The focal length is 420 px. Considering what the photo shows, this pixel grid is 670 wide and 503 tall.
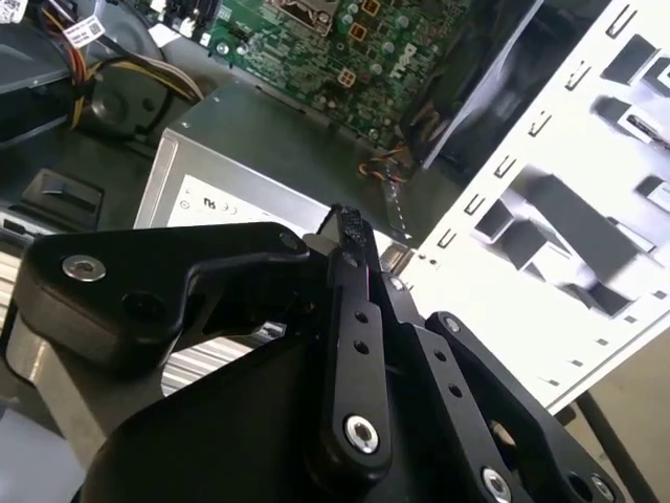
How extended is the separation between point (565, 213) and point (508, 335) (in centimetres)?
19.4

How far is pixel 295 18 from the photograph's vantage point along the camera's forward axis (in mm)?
295

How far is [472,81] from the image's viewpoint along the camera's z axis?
0.196 meters

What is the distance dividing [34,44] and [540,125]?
1.058ft

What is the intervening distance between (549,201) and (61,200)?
14.13 inches

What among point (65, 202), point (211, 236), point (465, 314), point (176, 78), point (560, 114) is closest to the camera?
point (211, 236)

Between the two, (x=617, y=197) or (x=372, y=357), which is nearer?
(x=372, y=357)

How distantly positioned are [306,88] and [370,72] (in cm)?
5.1

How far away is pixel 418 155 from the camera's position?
0.218 metres

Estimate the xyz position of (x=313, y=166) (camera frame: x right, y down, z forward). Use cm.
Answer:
(-1.3, -5.2, 25.6)

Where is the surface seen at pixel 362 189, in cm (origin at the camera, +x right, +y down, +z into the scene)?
(1.8, -3.9, 26.5)

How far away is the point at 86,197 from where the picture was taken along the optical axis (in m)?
0.220

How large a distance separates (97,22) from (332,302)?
29.7 centimetres

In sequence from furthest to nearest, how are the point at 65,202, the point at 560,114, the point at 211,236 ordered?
the point at 65,202 > the point at 560,114 > the point at 211,236

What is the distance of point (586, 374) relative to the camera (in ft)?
1.678

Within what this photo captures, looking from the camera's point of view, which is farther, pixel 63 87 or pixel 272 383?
pixel 63 87

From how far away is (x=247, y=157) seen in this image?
0.216 metres

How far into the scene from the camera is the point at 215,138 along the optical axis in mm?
214

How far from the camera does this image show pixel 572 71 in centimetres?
16.7

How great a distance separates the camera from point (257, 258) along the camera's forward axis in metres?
0.097

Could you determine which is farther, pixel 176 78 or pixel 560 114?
pixel 176 78

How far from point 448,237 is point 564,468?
0.462 feet

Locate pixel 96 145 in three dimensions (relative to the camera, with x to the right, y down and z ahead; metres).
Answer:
(-0.199, -0.089, 0.345)
